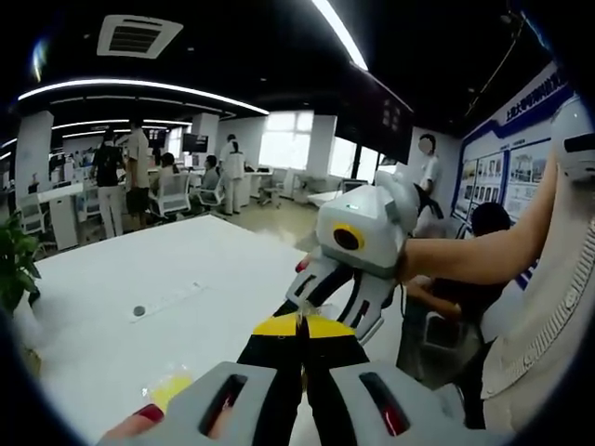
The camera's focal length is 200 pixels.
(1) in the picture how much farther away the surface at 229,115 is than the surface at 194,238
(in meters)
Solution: 4.89 meters.
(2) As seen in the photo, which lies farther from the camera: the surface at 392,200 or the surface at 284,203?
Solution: The surface at 284,203.
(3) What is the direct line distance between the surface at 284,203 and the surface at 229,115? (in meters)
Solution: 3.76 meters.
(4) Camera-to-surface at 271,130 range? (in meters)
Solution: 5.48 meters.
